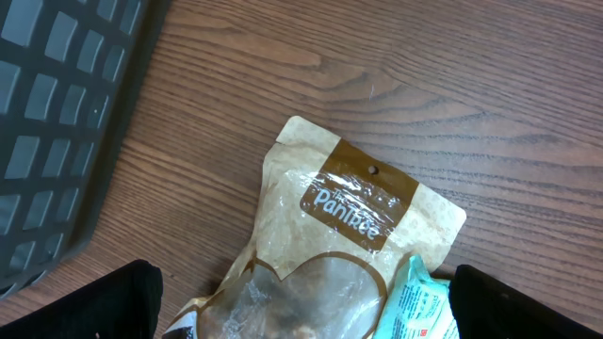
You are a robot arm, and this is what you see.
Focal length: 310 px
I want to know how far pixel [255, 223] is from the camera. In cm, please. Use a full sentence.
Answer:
The distance from the camera to pixel [255, 223] comes out to 22.4 centimeters.
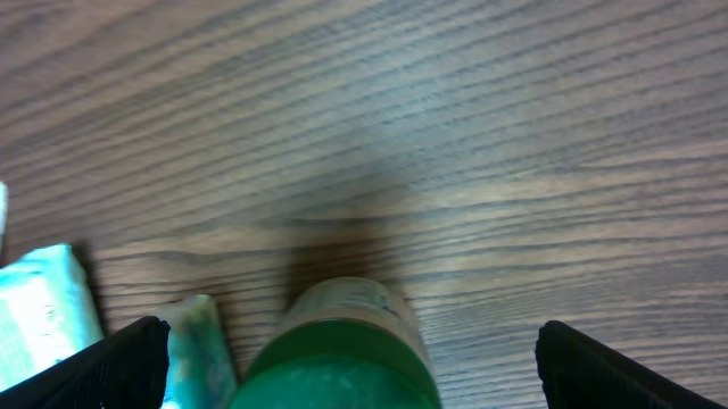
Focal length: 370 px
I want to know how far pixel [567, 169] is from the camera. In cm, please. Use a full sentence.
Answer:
The distance from the camera to pixel [567, 169] comes out to 17.3 centimeters.
